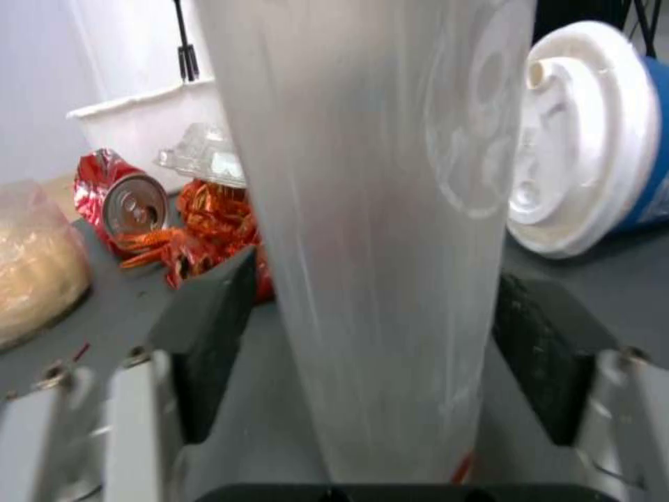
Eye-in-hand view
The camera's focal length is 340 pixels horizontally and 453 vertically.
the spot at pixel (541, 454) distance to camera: 11.2 cm.
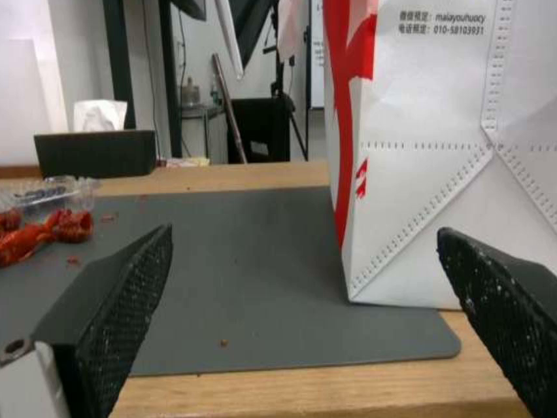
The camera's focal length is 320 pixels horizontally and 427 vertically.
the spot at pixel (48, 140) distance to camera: 67.2 cm.
